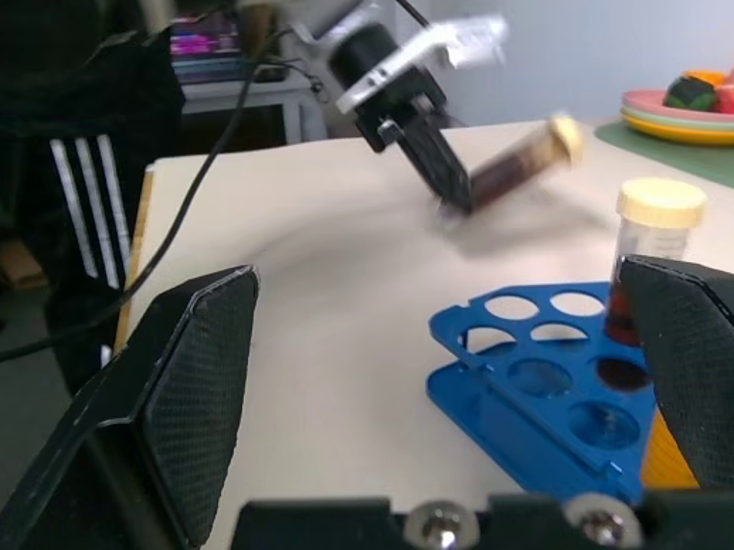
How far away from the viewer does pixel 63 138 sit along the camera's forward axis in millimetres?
863

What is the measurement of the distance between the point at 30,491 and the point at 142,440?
1.1 centimetres

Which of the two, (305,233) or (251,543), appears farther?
(305,233)

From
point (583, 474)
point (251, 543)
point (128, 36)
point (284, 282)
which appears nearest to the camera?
point (251, 543)

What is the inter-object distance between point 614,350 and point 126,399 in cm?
23.2

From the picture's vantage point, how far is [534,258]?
413 millimetres

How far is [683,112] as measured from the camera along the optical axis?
0.644m

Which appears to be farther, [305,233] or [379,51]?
[305,233]

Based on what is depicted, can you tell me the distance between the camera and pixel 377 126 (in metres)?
0.360

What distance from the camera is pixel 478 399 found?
10.76 inches

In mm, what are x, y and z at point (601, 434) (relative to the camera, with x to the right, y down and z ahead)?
(94, 64, 219)

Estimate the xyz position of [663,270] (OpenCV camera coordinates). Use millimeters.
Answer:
(48, -1, 88)

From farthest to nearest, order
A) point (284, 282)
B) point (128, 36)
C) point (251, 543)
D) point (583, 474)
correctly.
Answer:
point (284, 282) > point (128, 36) > point (583, 474) > point (251, 543)

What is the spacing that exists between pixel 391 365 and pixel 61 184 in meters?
0.779

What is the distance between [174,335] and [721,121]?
73.5cm

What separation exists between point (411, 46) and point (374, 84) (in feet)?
0.110

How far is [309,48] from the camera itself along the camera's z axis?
356 millimetres

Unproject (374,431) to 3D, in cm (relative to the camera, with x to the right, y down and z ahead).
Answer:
(0.4, 7.4, 26.6)

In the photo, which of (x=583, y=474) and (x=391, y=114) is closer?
(x=583, y=474)

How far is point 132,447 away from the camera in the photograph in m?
0.063

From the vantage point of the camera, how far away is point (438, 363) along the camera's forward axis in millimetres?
308

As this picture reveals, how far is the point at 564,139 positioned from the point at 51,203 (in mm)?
812

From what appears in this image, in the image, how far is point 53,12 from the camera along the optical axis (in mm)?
242
